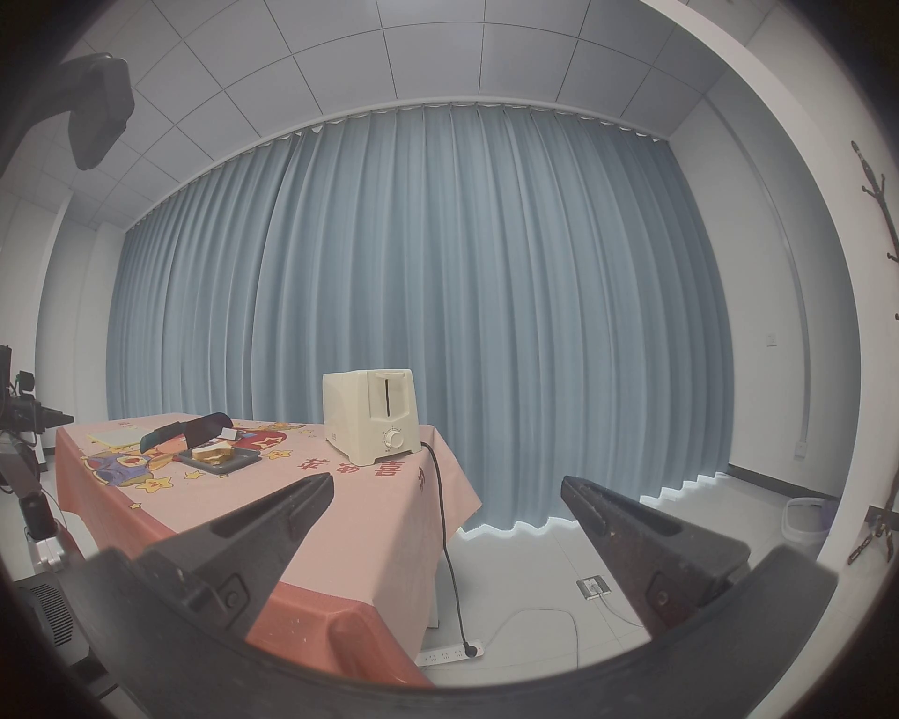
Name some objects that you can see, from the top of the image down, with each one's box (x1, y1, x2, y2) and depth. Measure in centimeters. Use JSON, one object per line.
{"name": "blue curtain", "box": [107, 105, 733, 528], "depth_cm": 120.8}
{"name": "black tray", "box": [176, 447, 260, 476], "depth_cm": 35.0}

